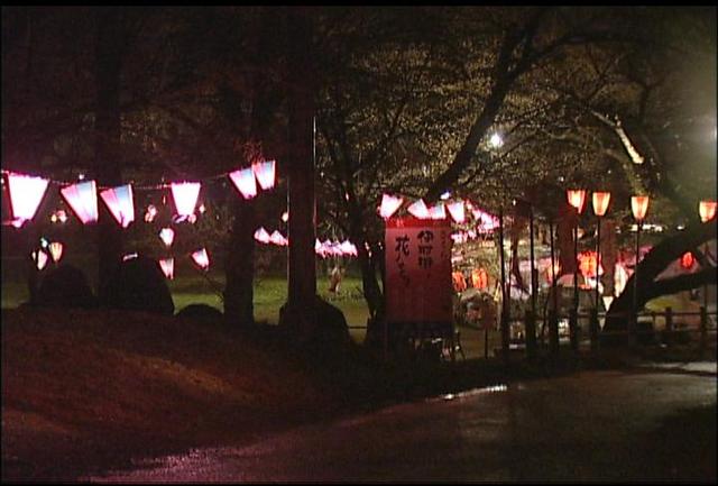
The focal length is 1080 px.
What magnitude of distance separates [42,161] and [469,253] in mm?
19210

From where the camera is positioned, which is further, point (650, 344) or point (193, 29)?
point (650, 344)

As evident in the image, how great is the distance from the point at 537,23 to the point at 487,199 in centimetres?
672

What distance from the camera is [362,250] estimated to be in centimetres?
2731

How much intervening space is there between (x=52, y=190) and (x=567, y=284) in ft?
66.8

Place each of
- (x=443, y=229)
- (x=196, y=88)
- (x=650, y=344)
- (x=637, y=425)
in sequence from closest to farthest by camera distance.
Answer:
(x=637, y=425) → (x=196, y=88) → (x=443, y=229) → (x=650, y=344)

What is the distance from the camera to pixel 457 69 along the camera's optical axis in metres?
26.6

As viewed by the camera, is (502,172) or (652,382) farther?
(502,172)

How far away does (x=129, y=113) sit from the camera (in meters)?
25.0

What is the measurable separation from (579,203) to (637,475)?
818 inches

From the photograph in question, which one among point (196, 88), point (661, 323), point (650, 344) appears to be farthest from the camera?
point (661, 323)

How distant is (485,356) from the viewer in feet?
92.0

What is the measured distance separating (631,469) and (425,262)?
455 inches

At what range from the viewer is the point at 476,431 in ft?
48.9

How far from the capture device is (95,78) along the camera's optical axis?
66.2ft

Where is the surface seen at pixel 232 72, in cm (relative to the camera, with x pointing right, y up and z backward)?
(-229, 310, -1953)

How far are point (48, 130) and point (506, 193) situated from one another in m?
15.4

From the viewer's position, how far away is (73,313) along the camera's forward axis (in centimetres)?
1922

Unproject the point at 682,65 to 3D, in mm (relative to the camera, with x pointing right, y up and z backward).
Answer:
(7070, 3872, -23500)

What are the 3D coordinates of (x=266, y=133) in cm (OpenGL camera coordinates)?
(-218, 259, -2534)

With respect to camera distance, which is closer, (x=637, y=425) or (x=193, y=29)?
(x=637, y=425)

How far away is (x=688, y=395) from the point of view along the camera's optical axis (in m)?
18.3

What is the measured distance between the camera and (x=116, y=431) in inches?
578
